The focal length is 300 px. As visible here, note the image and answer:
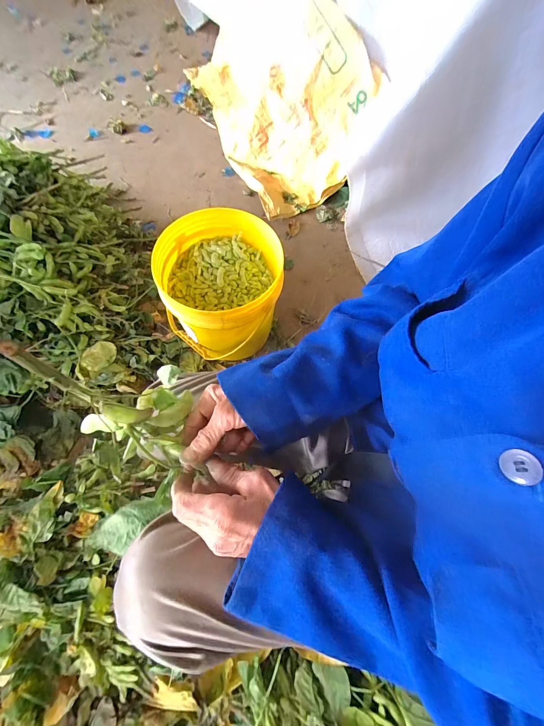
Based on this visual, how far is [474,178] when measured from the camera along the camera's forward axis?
2.638ft

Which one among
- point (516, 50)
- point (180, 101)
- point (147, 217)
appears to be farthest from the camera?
point (180, 101)

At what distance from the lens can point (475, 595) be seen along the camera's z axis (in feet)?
0.482

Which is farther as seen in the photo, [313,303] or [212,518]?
[313,303]

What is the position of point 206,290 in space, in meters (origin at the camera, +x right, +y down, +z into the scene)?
(-0.138, -0.153, 0.635)

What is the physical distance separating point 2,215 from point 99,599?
0.753 metres

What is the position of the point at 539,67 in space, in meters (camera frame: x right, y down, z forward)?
(0.579, -0.638, 0.649)

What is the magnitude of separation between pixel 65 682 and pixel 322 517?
1.890 ft

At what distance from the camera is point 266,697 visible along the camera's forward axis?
446 millimetres

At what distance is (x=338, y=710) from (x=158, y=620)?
1.257 feet

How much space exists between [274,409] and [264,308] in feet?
1.114

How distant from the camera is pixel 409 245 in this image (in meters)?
0.902

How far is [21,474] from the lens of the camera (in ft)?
2.132

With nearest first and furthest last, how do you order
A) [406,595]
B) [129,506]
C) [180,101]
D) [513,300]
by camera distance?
[513,300], [406,595], [129,506], [180,101]

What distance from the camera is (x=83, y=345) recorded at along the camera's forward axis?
65.3 centimetres

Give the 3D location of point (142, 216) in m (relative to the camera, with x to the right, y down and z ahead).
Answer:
(-0.421, -0.475, 0.975)

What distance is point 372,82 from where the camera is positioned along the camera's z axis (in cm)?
83.9

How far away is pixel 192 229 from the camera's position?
0.619m

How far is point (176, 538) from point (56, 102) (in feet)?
6.128

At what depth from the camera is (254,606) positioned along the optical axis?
239 mm

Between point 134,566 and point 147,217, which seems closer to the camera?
point 134,566

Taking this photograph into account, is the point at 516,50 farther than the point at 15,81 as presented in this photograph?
No

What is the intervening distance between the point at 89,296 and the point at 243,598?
698 mm
